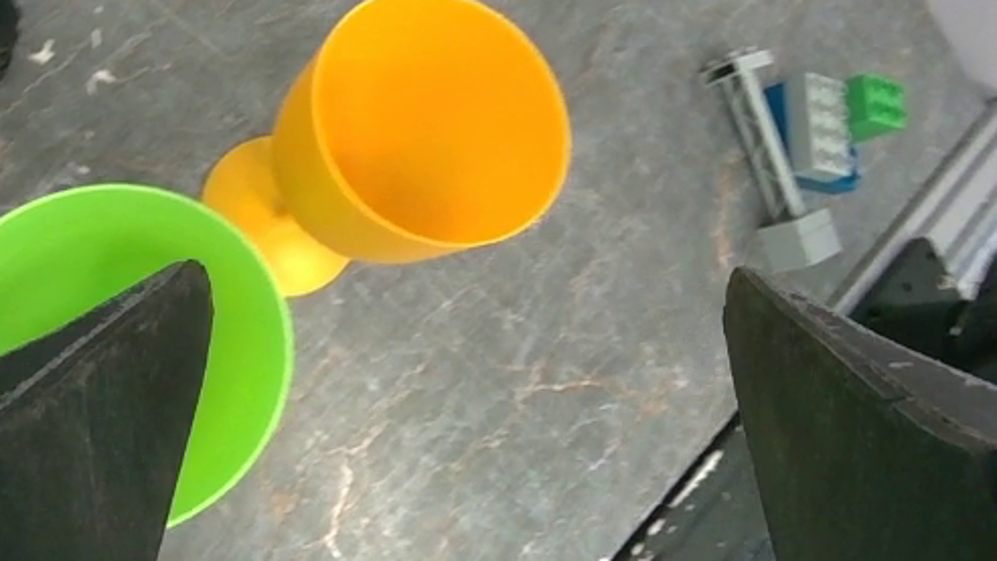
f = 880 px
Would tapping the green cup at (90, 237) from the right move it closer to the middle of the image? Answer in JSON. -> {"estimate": "no"}
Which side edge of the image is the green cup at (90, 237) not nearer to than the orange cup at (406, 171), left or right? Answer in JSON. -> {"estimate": "right"}
